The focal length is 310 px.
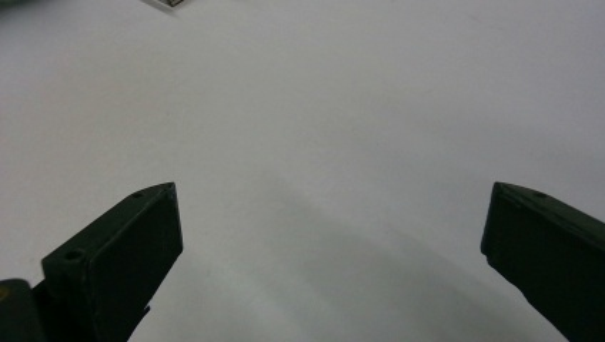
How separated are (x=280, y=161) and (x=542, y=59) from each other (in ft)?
0.533

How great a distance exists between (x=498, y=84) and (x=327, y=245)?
5.21 inches

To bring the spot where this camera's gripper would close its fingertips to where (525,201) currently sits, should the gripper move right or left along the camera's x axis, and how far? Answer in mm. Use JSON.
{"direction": "right", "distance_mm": 47}

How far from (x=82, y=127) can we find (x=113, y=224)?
0.171 metres

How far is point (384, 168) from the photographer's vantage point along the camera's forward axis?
0.498ft

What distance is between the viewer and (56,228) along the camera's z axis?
15.9 cm

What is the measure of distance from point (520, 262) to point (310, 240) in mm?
79

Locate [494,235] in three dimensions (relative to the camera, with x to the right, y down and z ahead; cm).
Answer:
(5.4, 1.8, 8.6)

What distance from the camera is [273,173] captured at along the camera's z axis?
16.0cm

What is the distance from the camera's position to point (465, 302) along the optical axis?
11.5cm

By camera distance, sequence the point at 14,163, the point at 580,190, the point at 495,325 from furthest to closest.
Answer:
the point at 14,163, the point at 580,190, the point at 495,325

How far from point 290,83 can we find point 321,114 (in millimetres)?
35

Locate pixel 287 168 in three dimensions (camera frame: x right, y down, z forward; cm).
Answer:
(-0.7, -0.1, 16.0)

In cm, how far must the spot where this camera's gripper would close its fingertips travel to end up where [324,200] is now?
3.5

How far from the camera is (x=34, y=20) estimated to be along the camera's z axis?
29.3cm

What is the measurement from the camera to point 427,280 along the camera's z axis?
0.398 ft

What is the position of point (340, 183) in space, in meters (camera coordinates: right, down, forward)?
(0.019, 0.006, 0.151)

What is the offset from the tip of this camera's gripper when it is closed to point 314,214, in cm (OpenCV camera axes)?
(-0.3, 1.4, 3.1)

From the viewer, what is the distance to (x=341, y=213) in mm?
142

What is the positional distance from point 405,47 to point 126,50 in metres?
0.210

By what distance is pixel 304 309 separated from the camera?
0.400 ft

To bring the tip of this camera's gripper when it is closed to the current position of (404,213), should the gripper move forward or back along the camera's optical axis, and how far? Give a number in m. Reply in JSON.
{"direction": "forward", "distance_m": 0.025}

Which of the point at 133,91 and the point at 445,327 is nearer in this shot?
the point at 445,327

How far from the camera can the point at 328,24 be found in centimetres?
22.4

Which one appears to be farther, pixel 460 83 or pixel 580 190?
pixel 460 83

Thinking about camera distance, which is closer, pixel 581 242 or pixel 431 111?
pixel 581 242

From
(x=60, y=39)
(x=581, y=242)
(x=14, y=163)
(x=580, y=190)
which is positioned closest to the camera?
(x=581, y=242)
